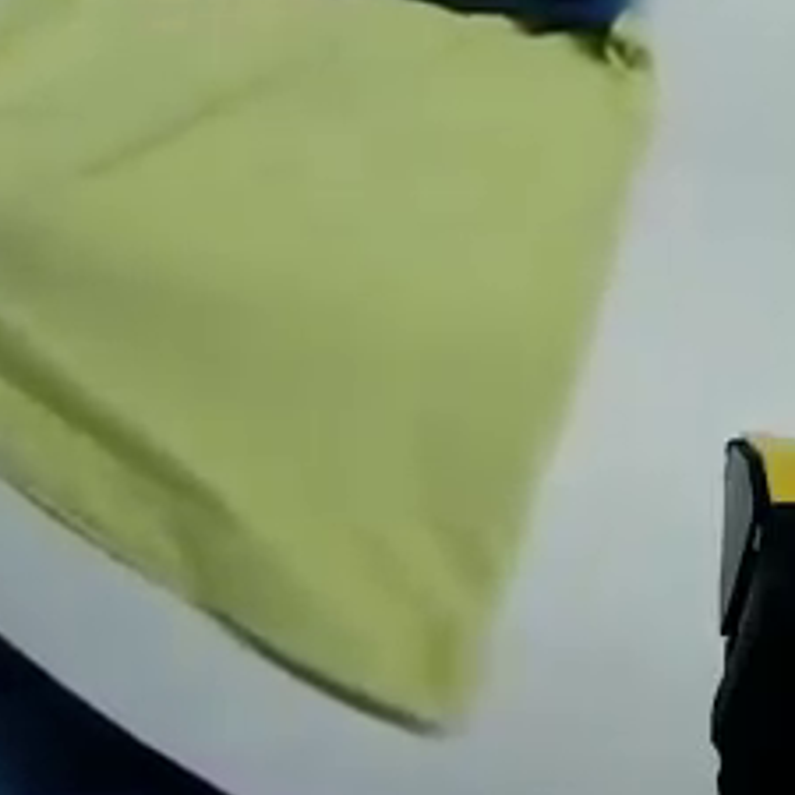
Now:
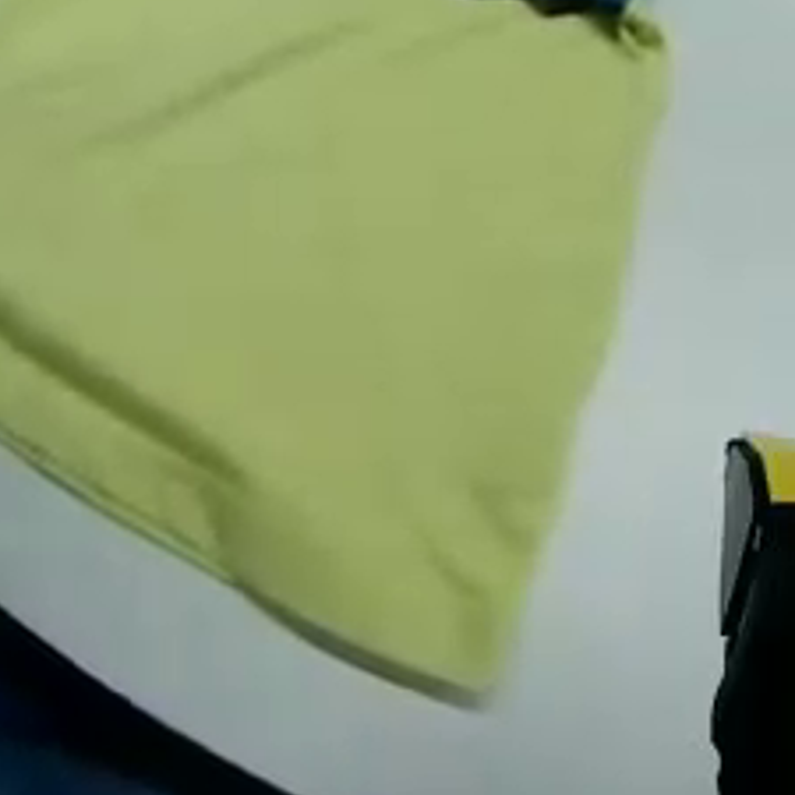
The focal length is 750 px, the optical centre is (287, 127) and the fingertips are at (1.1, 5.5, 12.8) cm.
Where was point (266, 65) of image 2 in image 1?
[252, 85]
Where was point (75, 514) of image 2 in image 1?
[55, 534]
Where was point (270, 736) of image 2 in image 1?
[240, 755]
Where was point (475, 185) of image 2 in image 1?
[453, 211]
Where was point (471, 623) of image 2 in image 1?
[435, 653]
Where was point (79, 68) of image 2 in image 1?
[67, 88]
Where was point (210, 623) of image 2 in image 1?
[182, 645]
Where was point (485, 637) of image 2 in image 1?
[449, 667]
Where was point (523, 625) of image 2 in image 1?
[487, 655]
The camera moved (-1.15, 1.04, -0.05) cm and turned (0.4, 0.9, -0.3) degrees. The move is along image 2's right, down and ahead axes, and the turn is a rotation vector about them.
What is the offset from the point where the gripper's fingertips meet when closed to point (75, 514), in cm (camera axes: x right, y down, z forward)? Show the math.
Match in image 1: (55, 534)
Lens distortion: too large to triangulate
Depth by eye ~ 19.4 cm
Right of the camera ~ -6.3 cm
Down from the camera ~ 11.4 cm
Offset = (right, down, depth) - fingertips = (-6.3, 11.4, 19.4) - (1.1, 5.5, 12.8) = (-7.4, 5.9, 6.6) cm
Between the fingers? no
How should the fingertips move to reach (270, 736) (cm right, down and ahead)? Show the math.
Match in image 1: (240, 755)
Lens distortion: too large to triangulate
Depth by eye ~ 13.9 cm
Right of the camera ~ -0.4 cm
Down from the camera ~ 15.0 cm
Offset = (right, down, depth) - fingertips = (-0.4, 15.0, 13.9) - (1.1, 5.5, 12.8) = (-1.5, 9.5, 1.1) cm
Between the fingers? no
